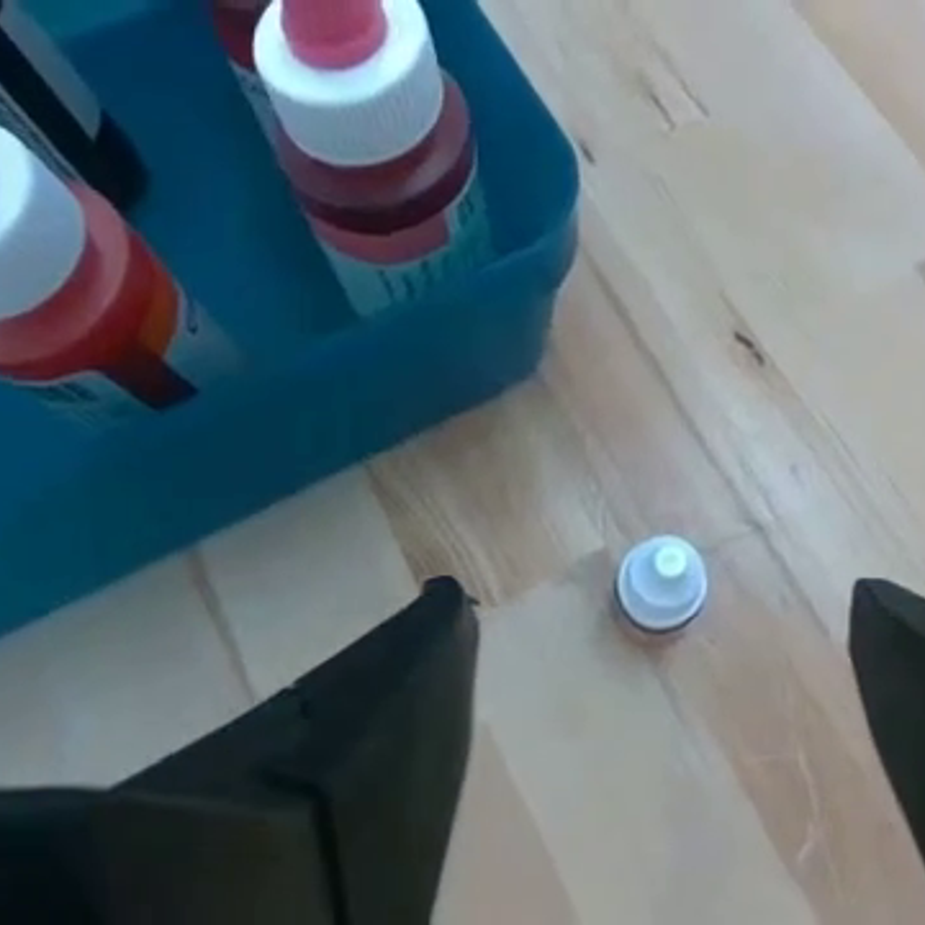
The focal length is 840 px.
(1) To keep the part of the blue tray at pixel (150, 489) in view, which half of the photo should you cover, the right or left?
A. right
B. left
Solution: A
(2) Turn this photo upside down. Is the gripper then to the right or left of the food coloring bottles at pixel (21, 245)?
A. left
B. right
Solution: A
(3) The small white cap at pixel (659, 584) should sit in the middle of the final image. Trimming is not allowed, only adding canvas: which side, left or right?
A. right
B. left
Solution: A
(4) After a left-right flip of the picture, where would the food coloring bottles at pixel (21, 245) sit relative to the small white cap at pixel (659, 584): left or right?
A. left
B. right
Solution: B
(5) If this photo were rotated 90 degrees counterclockwise, would the blue tray at pixel (150, 489) end up nearer the bottom or top?
A. bottom
B. top
Solution: A
